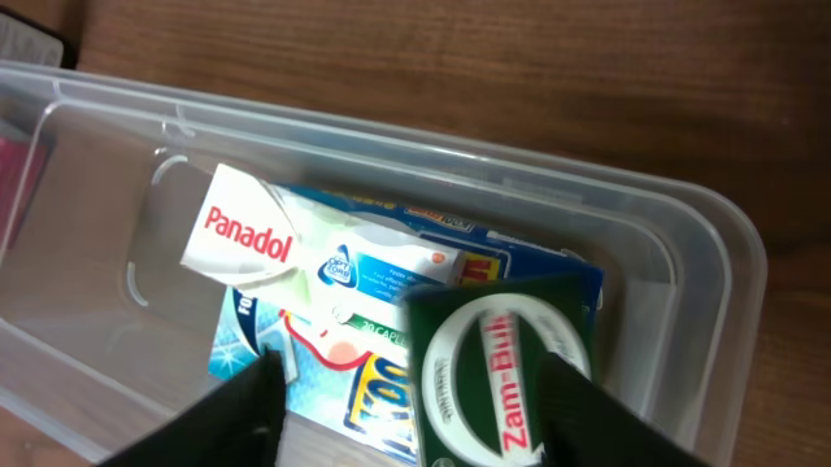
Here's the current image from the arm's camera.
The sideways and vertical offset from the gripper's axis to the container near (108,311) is 20.5 cm left and 9.5 cm down.
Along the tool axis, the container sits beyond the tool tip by 16.0 cm.
